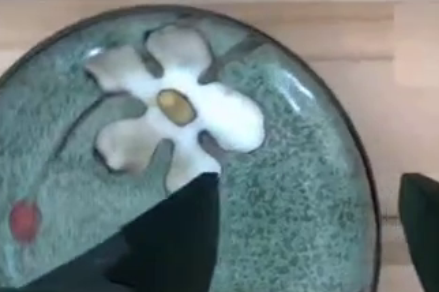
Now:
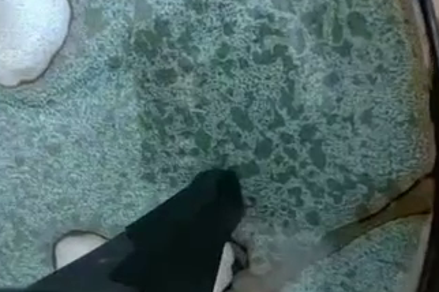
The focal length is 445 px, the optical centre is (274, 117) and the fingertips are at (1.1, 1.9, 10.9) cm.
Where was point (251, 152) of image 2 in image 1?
[287, 261]
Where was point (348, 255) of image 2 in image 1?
out of view
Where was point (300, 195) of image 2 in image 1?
[306, 288]
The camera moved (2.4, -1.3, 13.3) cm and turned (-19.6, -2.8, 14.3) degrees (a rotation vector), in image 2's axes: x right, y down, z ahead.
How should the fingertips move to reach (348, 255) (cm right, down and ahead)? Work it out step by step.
In image 1: out of view, so can't triangulate
Depth ≈ 9.6 cm
Right of the camera = (x − centre x) × depth / focal length = (348 − 274) × 9.6 / 445 = 1.6 cm
Down from the camera = (y − centre y) × depth / focal length = (255 − 117) × 9.6 / 445 = 3.0 cm
Offset = (right, down, depth) − fingertips = (1.6, 3.0, 9.6) − (1.1, 1.9, 10.9) = (0.5, 1.1, -1.3) cm
Would the fingertips close on that exact spot? yes
